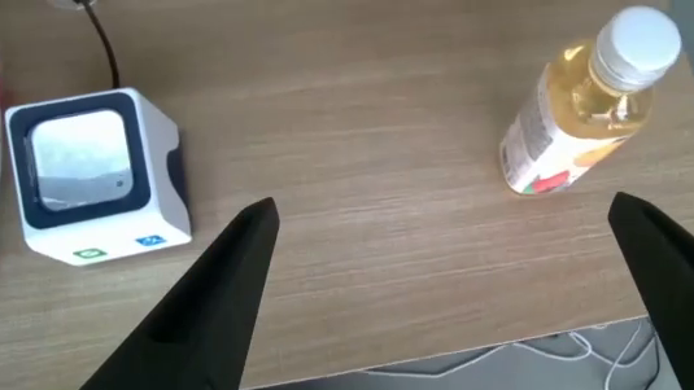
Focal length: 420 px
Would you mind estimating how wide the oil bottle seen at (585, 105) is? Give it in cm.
Probably around 6.9 centimeters.
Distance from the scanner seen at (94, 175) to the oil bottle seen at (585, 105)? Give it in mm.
334 millimeters or so.
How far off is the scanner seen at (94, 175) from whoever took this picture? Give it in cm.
The depth is 29.9 centimeters.
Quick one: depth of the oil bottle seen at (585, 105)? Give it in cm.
24.1 centimeters from the camera.
